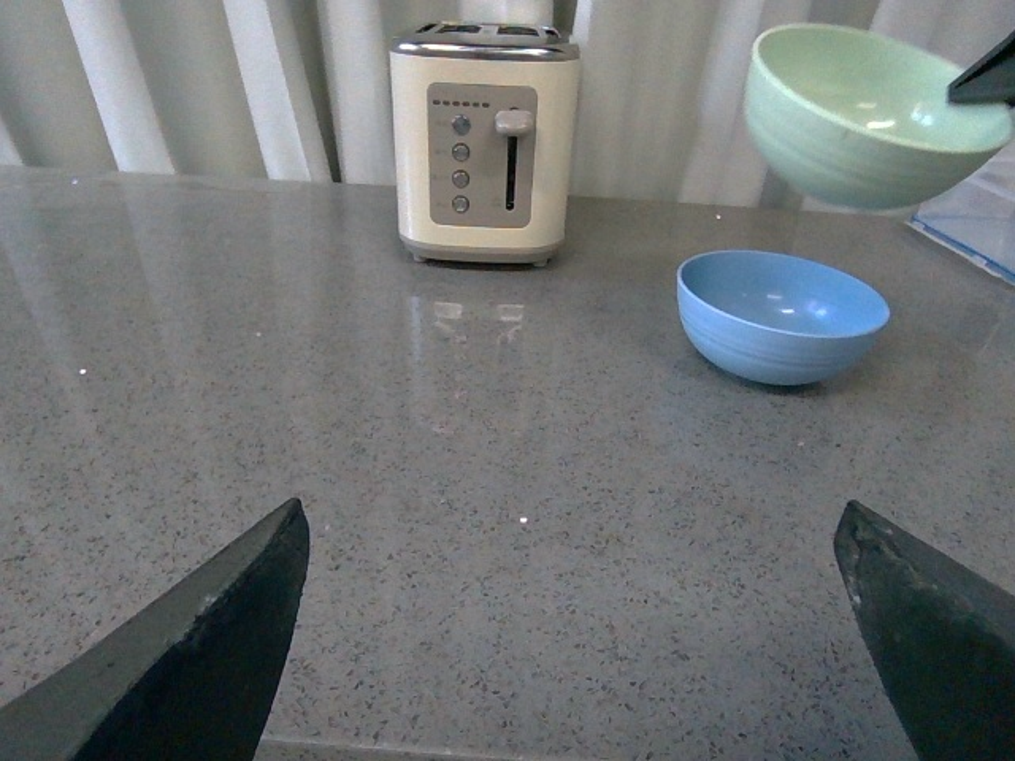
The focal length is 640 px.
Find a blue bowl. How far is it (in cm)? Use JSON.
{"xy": [787, 300], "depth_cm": 46.6}
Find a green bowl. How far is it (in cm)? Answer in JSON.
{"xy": [833, 143], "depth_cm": 31.2}
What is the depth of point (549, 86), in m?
0.477
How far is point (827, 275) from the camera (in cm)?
44.6
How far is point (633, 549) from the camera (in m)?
0.291
